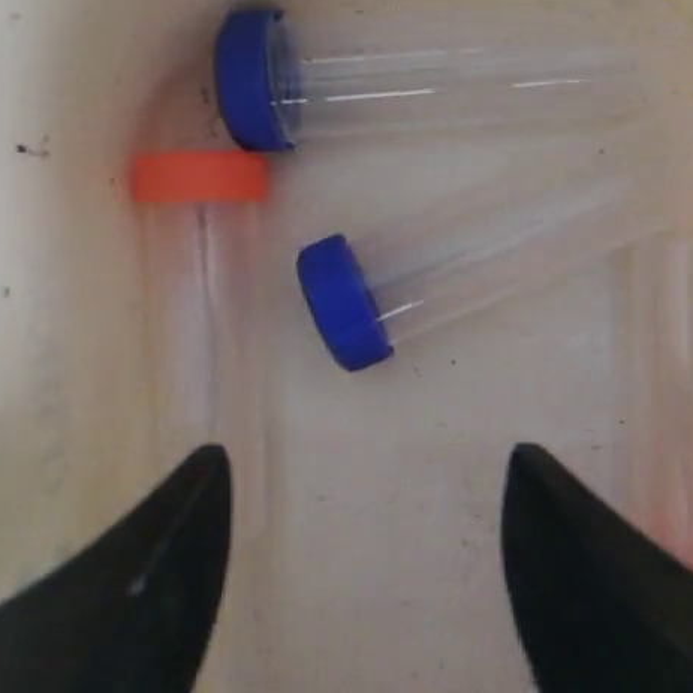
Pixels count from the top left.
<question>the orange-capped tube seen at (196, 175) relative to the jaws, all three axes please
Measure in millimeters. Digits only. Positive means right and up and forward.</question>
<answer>-44, 36, 89</answer>
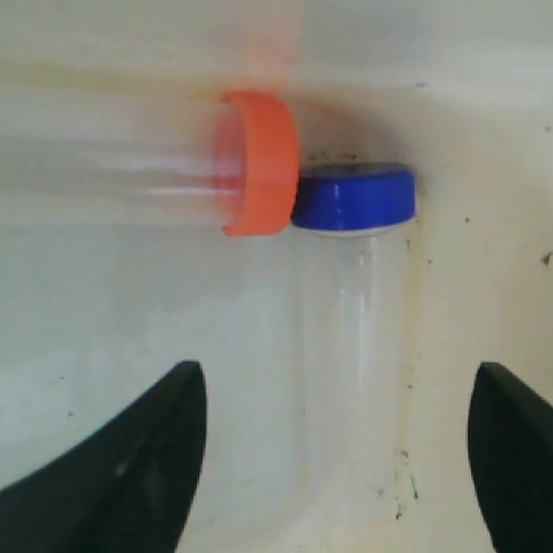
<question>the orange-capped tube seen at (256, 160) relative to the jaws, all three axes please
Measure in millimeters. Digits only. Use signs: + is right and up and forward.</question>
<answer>-20, 45, 32</answer>
